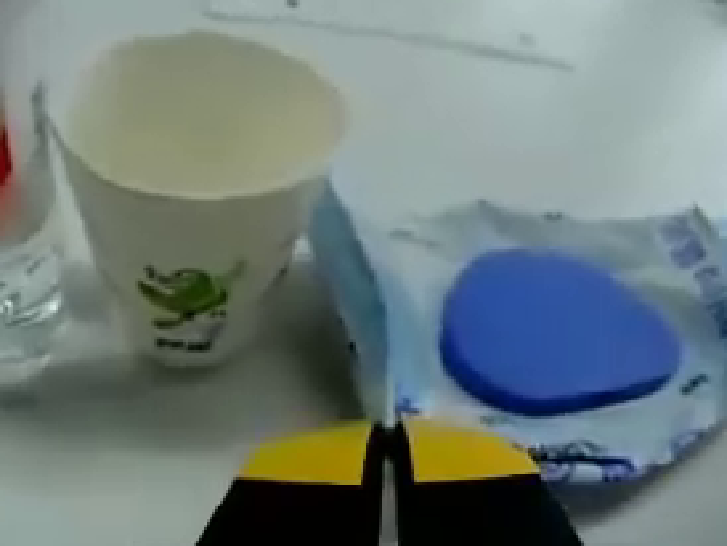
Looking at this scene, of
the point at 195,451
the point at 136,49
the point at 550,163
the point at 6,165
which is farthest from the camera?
the point at 550,163

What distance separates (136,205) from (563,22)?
51.1 centimetres

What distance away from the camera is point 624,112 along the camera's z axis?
38.8 cm

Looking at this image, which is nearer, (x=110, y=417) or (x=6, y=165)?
(x=6, y=165)

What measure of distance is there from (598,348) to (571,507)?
6.1 centimetres

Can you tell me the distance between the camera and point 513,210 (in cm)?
24.2

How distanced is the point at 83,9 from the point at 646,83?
1.524ft

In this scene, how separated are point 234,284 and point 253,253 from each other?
0.01m

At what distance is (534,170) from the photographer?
0.967 feet

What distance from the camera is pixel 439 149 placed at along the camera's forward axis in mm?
284

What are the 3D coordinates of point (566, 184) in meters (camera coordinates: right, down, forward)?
(0.113, -0.047, 0.296)

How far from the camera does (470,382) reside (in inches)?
7.08

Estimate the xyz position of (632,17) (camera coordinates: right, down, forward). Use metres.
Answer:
(0.349, -0.317, 0.609)

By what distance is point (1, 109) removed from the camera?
8.7 cm

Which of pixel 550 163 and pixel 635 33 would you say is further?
pixel 635 33

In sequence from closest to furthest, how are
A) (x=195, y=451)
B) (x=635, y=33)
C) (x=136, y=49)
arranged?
(x=136, y=49) < (x=195, y=451) < (x=635, y=33)

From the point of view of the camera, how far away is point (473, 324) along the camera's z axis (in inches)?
7.58

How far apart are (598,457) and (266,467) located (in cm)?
12.3

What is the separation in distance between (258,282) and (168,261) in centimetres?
2.7

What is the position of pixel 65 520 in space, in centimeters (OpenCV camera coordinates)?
(-7.9, 7.0, 12.7)

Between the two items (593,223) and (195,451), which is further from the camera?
(593,223)

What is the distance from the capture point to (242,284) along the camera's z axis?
140 millimetres

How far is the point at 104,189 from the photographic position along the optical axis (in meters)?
0.11
